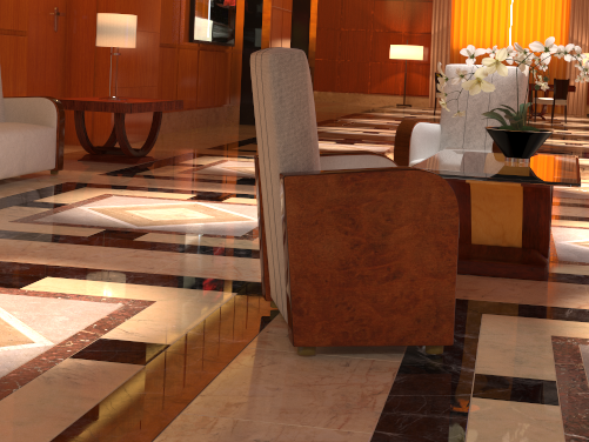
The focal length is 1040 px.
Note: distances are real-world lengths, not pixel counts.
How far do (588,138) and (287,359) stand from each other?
13293mm

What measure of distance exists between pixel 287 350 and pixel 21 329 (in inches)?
34.8

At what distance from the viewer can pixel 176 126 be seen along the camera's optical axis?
13098 millimetres

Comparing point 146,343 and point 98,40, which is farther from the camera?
point 98,40

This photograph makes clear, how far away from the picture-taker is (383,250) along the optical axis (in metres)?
3.27

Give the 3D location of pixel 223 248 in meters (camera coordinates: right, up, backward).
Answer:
(-0.34, -0.13, -5.15)

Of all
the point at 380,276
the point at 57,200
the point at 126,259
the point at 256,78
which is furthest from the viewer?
the point at 57,200

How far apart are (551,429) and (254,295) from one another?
1.65 m

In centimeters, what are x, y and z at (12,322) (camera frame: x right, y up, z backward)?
(-95, -33, -362)

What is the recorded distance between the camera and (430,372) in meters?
3.22

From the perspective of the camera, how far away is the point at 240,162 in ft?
31.1

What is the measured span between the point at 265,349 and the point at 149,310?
63cm

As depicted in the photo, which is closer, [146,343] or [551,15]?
[146,343]

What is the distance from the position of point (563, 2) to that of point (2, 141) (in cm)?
2041

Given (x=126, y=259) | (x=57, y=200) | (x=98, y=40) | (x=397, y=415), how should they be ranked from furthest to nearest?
(x=98, y=40) > (x=57, y=200) > (x=126, y=259) > (x=397, y=415)

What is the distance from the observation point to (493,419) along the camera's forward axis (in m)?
2.82

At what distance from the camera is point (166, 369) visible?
10.3 ft

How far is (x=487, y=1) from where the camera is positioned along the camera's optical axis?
25283 millimetres

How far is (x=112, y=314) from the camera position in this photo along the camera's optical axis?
3778 mm

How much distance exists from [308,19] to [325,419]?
40.9 feet

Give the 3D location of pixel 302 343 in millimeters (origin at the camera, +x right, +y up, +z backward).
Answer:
(27, -373, -3278)

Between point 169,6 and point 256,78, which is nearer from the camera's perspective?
point 256,78

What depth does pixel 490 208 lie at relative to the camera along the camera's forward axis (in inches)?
185
